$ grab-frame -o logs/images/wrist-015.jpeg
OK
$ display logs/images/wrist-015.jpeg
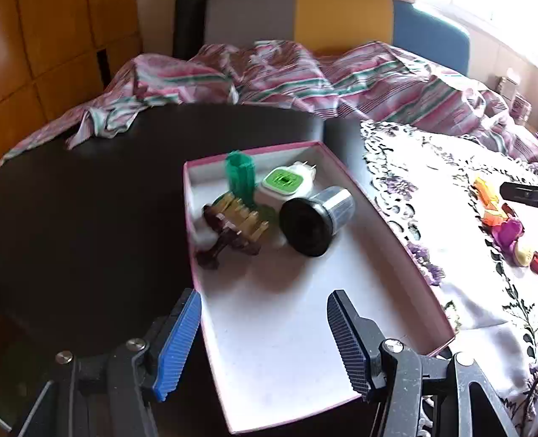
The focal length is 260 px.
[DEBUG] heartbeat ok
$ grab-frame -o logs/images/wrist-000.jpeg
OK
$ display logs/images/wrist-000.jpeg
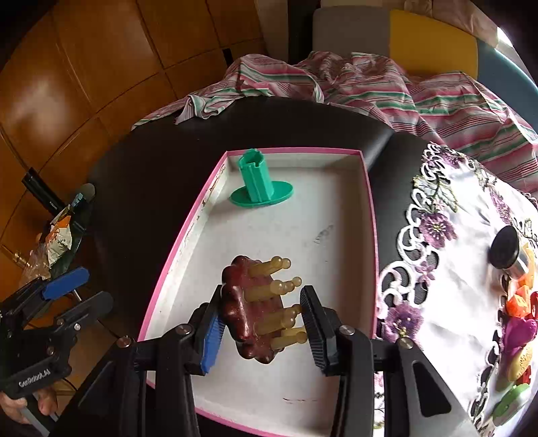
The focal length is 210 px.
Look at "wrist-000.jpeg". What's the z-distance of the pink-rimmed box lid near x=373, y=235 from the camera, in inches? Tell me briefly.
Its depth is about 6.3 inches.
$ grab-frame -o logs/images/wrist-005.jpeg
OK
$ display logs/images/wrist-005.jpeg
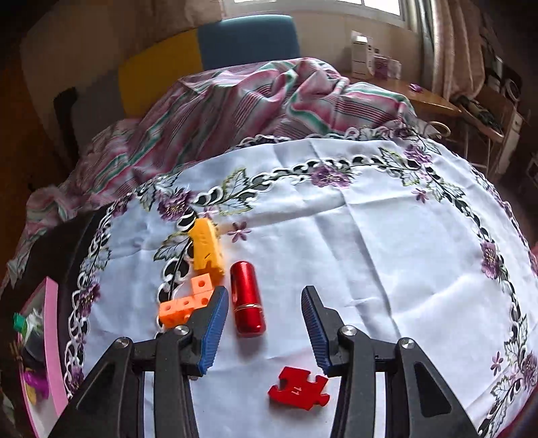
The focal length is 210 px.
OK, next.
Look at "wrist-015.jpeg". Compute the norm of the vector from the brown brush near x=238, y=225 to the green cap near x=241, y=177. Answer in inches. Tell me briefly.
Best guess: 2.8 inches.
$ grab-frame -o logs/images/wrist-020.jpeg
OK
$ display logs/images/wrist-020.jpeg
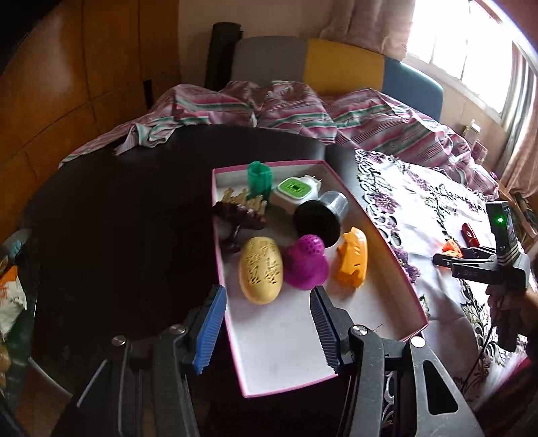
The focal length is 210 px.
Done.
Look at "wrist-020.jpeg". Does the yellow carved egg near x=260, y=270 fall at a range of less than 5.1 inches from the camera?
no
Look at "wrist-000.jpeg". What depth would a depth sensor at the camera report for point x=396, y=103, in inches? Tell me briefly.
It's roughly 14.7 inches from the lens.
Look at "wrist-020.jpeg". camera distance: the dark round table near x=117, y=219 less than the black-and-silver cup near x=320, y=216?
no
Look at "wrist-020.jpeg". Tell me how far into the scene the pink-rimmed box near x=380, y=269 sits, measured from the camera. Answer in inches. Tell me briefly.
8.8 inches or so.
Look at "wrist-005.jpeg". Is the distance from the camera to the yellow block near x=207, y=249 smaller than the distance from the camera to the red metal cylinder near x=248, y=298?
no
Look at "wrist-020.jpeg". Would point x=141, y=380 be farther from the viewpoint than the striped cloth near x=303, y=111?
no
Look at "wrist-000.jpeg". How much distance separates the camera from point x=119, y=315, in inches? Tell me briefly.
Looks like 8.1 inches.
